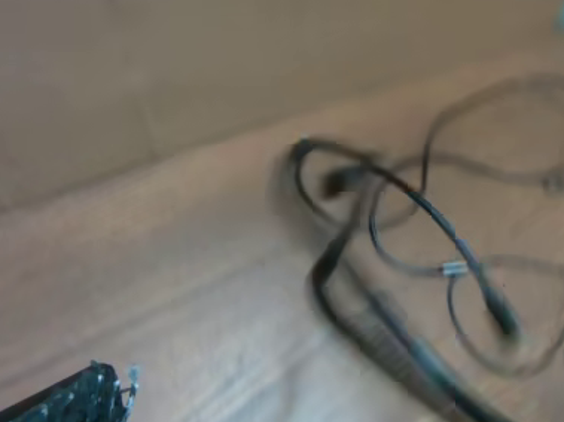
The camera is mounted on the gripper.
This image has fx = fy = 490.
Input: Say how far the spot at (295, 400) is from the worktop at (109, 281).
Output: roughly 20.6 centimeters
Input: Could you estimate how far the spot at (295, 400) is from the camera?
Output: Around 42.1 centimeters.
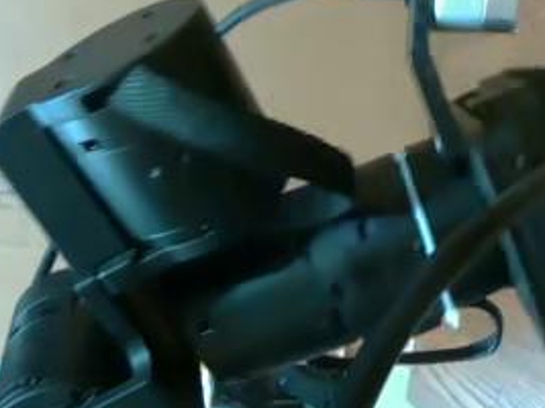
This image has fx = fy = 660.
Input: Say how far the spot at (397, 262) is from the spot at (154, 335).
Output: roughly 8.0 centimeters
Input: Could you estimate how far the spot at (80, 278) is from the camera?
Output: Around 20.4 centimeters.
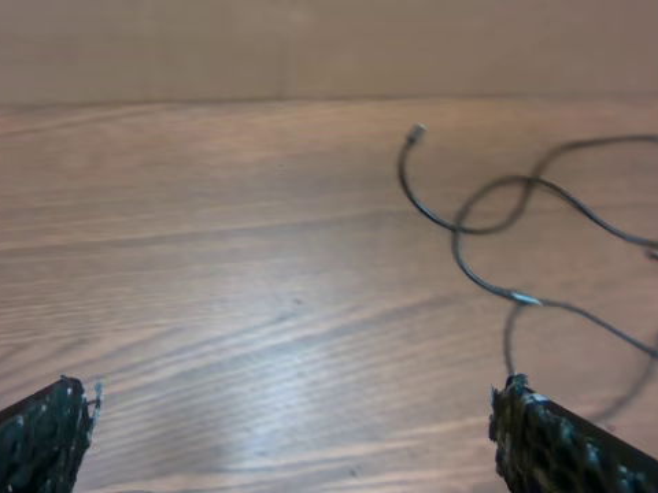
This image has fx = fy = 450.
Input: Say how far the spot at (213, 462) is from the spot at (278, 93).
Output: roughly 38.6 centimeters
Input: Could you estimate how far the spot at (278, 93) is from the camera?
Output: Around 51.1 centimeters.
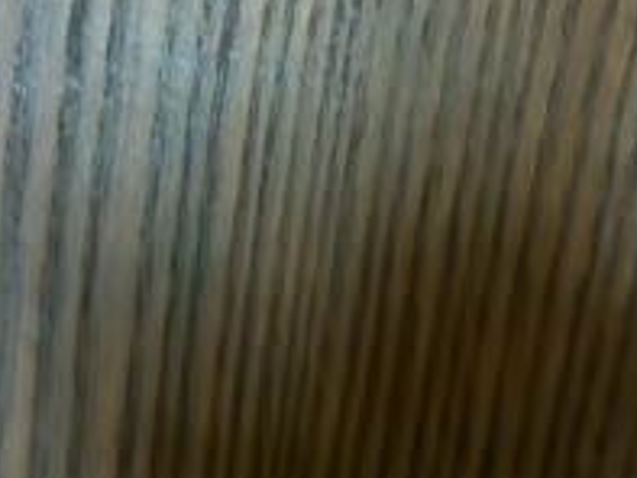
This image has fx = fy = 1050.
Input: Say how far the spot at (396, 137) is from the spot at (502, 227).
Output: roughly 1.5 centimeters
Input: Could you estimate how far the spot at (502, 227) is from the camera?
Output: Around 11.2 centimeters.
